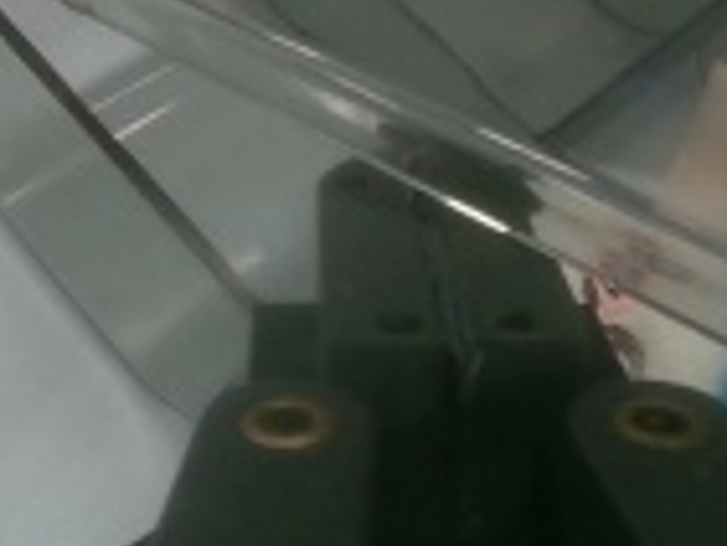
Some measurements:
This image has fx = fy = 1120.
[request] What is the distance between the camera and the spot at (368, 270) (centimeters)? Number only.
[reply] 8.8
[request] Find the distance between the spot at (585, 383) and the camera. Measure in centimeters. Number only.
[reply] 7.9
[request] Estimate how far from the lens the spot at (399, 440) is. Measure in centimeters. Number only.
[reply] 8.0
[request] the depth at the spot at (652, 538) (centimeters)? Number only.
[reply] 6.4
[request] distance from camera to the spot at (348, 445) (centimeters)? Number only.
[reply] 7.1
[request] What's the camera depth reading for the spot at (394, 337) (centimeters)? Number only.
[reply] 8.0
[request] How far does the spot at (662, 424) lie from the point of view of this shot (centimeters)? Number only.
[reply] 7.6
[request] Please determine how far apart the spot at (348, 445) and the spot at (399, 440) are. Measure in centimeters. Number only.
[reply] 0.9
